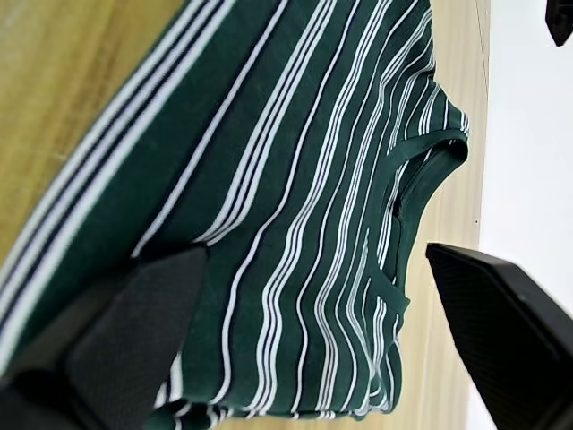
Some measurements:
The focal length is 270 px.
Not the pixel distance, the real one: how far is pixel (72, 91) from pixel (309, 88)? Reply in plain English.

Estimated: 9.2 centimetres.

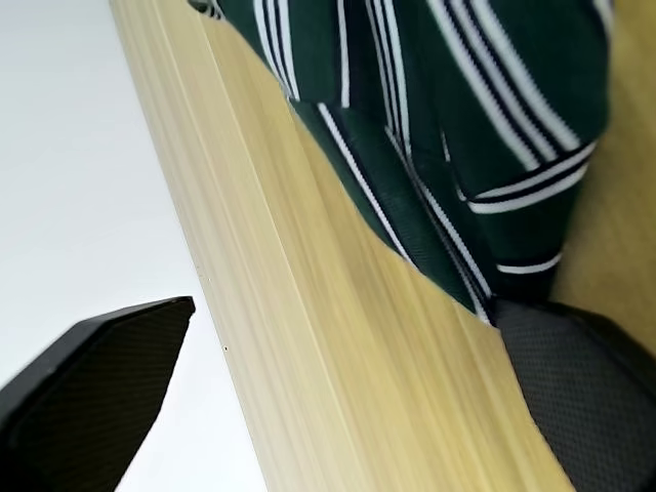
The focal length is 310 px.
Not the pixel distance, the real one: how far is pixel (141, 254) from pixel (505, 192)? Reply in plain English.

Estimated: 57.6 centimetres.

